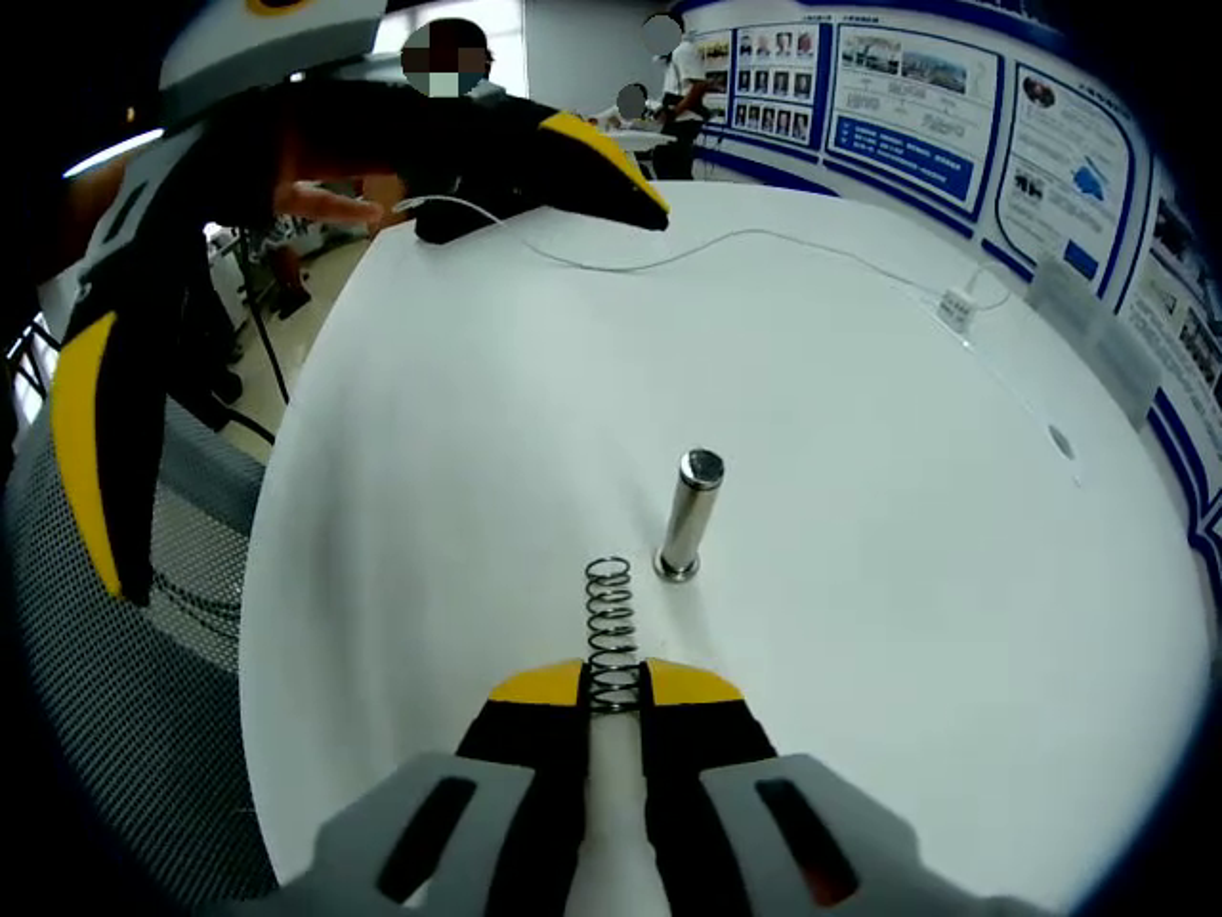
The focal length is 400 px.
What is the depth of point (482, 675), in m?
0.12
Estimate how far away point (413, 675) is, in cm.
11.6
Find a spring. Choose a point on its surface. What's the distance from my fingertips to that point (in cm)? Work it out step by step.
Where the fingertips would meet: pixel (629, 657), depth ≈ 12.5 cm
Spring: pixel (608, 574), depth ≈ 14.2 cm
Forward = object depth − fingertip depth = 14.2 − 12.5 = 1.7 cm
Right of the fingertips ≈ -0.8 cm
Down from the fingertips ≈ -2.5 cm
Distance = √(forward² + right² + down²) = √(1.7² + (-0.8)² + (-2.5)²) = 3.1 cm
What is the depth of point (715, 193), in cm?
51.8
